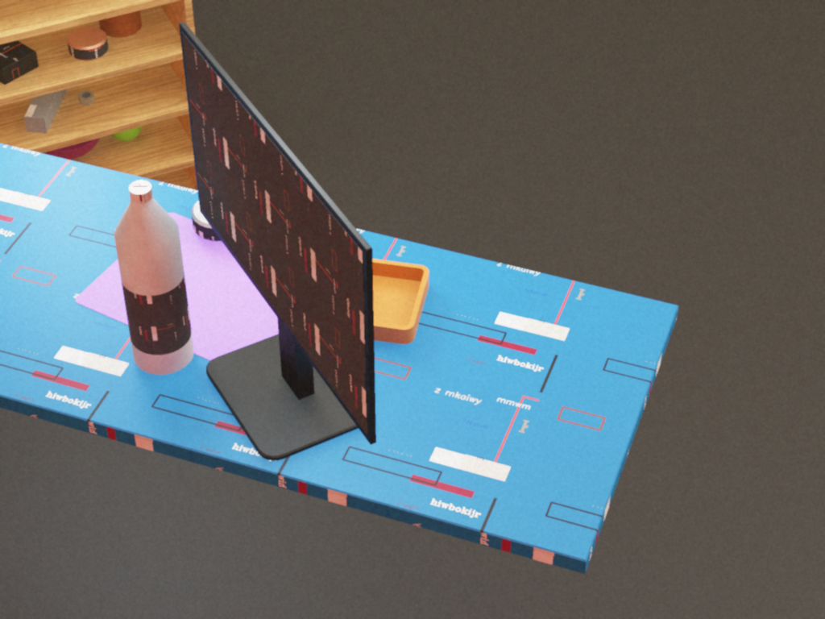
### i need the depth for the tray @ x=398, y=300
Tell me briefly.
The distance between the lens and the tray @ x=398, y=300 is 250 cm.

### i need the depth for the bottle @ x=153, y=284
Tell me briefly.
The distance between the lens and the bottle @ x=153, y=284 is 226 cm.

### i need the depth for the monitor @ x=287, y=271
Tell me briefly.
The distance between the lens and the monitor @ x=287, y=271 is 214 cm.

